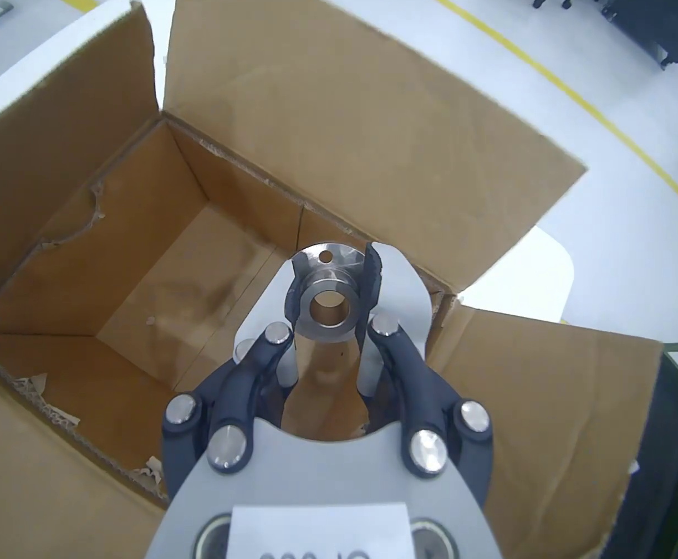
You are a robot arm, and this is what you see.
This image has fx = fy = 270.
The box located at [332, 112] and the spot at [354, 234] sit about 0.09 m from each other.
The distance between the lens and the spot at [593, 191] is 1.37 m.
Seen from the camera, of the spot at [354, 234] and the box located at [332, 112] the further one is the spot at [354, 234].
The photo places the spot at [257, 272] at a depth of 0.36 m.
